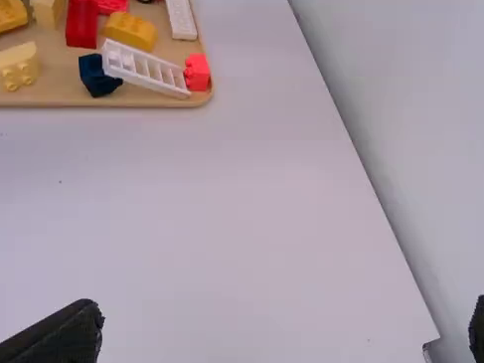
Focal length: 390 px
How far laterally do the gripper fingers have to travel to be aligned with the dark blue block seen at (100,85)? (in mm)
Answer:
left: 199
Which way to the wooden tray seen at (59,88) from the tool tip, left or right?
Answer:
left
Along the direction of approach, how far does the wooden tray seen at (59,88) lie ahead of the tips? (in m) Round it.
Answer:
0.34
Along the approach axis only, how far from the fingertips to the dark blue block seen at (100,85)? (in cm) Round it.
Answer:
34
